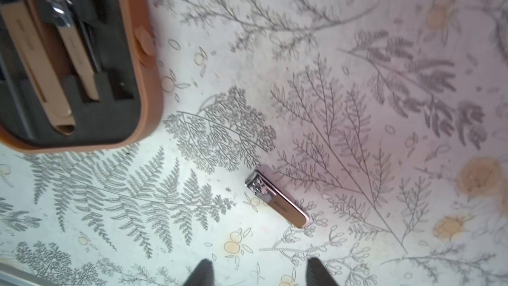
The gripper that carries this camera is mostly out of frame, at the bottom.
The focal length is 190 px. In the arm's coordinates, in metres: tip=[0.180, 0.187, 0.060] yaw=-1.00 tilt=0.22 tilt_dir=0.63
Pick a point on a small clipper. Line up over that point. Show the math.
Small clipper: at (257, 181)
Where the gripper would land: (260, 214)
Offset right in the image ≈ -0.003 m
Offset up in the image ≈ 0.028 m
Image right, in the arm's axes = (cos(yaw), sin(yaw)) = (cos(-1.00), sin(-1.00)) = (0.540, -0.841)
Image up, in the arm's axes = (-sin(yaw), cos(yaw)) = (0.841, 0.540)
Move = offset right * image right + offset up * image up = -0.003 * (0.540, -0.841) + 0.028 * (0.841, 0.540) = (0.022, 0.018) m
New position = tip + move = (0.180, 0.187) + (0.022, 0.018) = (0.202, 0.205) m
Length of the move = sqrt(0.022^2 + 0.018^2) = 0.028 m
Lined up before the move (within 0.02 m)? 0.028 >= 0.02, so no
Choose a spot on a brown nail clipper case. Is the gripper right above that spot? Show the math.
Brown nail clipper case: at (105, 123)
Where the gripper would land: (260, 214)
Offset right in the image ≈ -0.098 m
Offset up in the image ≈ 0.065 m
Image right, in the arm's axes = (cos(yaw), sin(yaw)) = (cos(-1.00), sin(-1.00)) = (0.540, -0.841)
Image up, in the arm's axes = (-sin(yaw), cos(yaw)) = (0.841, 0.540)
Move = offset right * image right + offset up * image up = -0.098 * (0.540, -0.841) + 0.065 * (0.841, 0.540) = (0.002, 0.118) m
New position = tip + move = (0.180, 0.187) + (0.002, 0.118) = (0.182, 0.305) m
Length of the move = sqrt(0.002^2 + 0.118^2) = 0.118 m
Lined up (within 0.02 m)? 0.118 >= 0.02, so no
